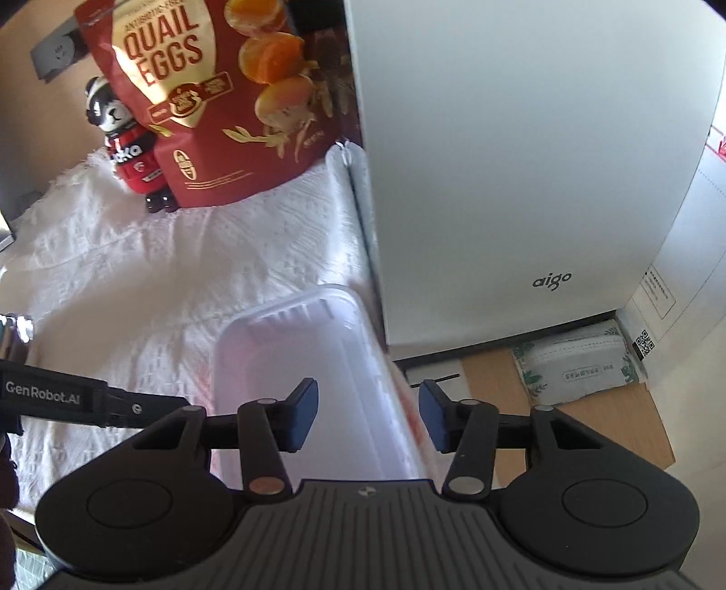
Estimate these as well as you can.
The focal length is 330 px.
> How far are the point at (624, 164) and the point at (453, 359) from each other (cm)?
Close to 17 cm.
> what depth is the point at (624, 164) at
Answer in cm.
About 13 cm from the camera.
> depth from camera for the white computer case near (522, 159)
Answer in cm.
Roughly 12 cm from the viewpoint.
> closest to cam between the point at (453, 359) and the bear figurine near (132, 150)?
The point at (453, 359) is nearer the lens.
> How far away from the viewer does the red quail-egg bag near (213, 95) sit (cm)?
Looks like 30 cm.
